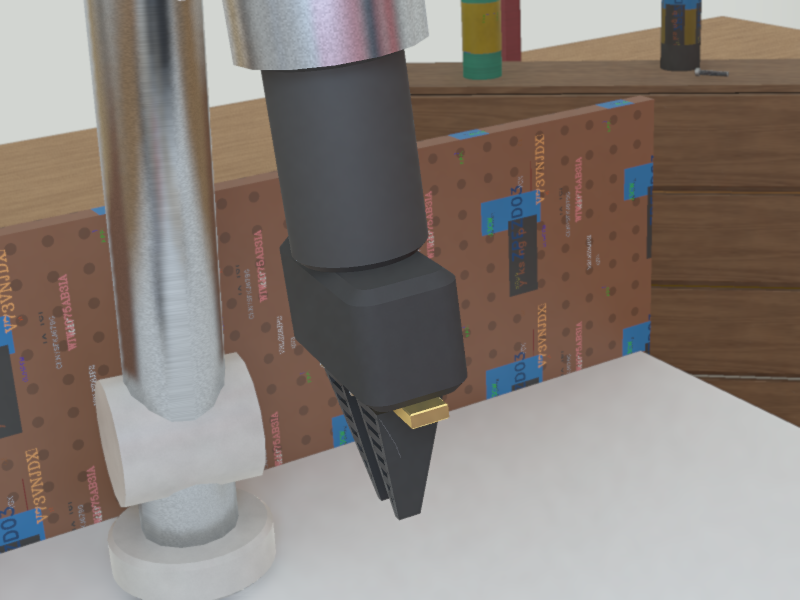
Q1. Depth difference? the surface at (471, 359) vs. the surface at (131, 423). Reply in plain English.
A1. How much farther the surface at (471, 359) is than the surface at (131, 423) from the camera: 31.3 cm.

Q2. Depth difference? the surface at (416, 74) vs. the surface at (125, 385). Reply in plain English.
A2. How much farther the surface at (416, 74) is than the surface at (125, 385) from the camera: 118.8 cm.

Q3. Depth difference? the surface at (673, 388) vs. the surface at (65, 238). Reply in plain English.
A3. How much farther the surface at (673, 388) is than the surface at (65, 238) from the camera: 26.5 cm.

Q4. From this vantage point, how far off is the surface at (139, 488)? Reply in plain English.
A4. The distance between the camera and the surface at (139, 488) comes out to 97.6 cm.

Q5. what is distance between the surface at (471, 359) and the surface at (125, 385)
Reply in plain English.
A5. The vector from the surface at (471, 359) to the surface at (125, 385) has a length of 39.2 cm.

